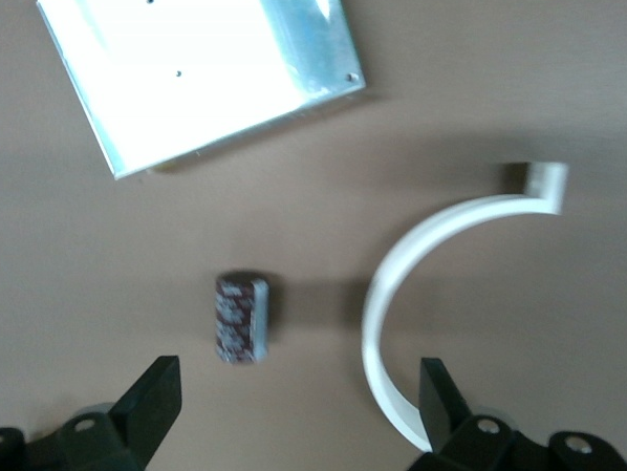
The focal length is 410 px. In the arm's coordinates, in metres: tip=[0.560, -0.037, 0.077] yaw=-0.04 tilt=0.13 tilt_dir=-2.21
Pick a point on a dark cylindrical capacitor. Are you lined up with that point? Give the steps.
Dark cylindrical capacitor: at (241, 302)
Where the gripper would land: (318, 301)
Error right in the picture ~ -0.039 m
Error up in the picture ~ 0.010 m
Picture right, in the arm's axes = (cos(yaw), sin(yaw)) = (cos(-0.04), sin(-0.04)) = (0.999, -0.040)
Picture up, in the arm's axes = (-sin(yaw), cos(yaw)) = (0.040, 0.999)
Move = error right * picture right + error up * picture up = -0.039 * (0.999, -0.040) + 0.010 * (0.040, 0.999) = (-0.039, 0.012) m
Goal = tip + move = (0.560, -0.037) + (-0.039, 0.012) = (0.521, -0.025) m
Distance to move = sqrt((-0.039)**2 + 0.012**2) = 0.041 m
Lined up (within 0.02 m)? 0.041 >= 0.02, so no
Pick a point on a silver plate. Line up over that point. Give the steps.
Silver plate: at (182, 59)
Where the gripper would land: (318, 301)
Error right in the picture ~ -0.055 m
Error up in the picture ~ 0.133 m
Picture right, in the arm's axes = (cos(yaw), sin(yaw)) = (cos(-0.04), sin(-0.04)) = (0.999, -0.040)
Picture up, in the arm's axes = (-sin(yaw), cos(yaw)) = (0.040, 0.999)
Move = error right * picture right + error up * picture up = -0.055 * (0.999, -0.040) + 0.133 * (0.040, 0.999) = (-0.050, 0.135) m
Goal = tip + move = (0.560, -0.037) + (-0.050, 0.135) = (0.510, 0.098) m
Distance to move = sqrt((-0.050)**2 + 0.135**2) = 0.144 m
Lined up before the move (within 0.02 m)? 0.144 >= 0.02, so no
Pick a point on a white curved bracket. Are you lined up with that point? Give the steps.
White curved bracket: at (546, 178)
Where the gripper would land: (318, 301)
Error right in the picture ~ 0.116 m
Error up in the picture ~ 0.076 m
Picture right, in the arm's axes = (cos(yaw), sin(yaw)) = (cos(-0.04), sin(-0.04)) = (0.999, -0.040)
Picture up, in the arm's axes = (-sin(yaw), cos(yaw)) = (0.040, 0.999)
Move = error right * picture right + error up * picture up = 0.116 * (0.999, -0.040) + 0.076 * (0.040, 0.999) = (0.119, 0.071) m
Goal = tip + move = (0.560, -0.037) + (0.119, 0.071) = (0.679, 0.034) m
Distance to move = sqrt(0.119**2 + 0.071**2) = 0.139 m
Lined up (within 0.02 m)? 0.139 >= 0.02, so no
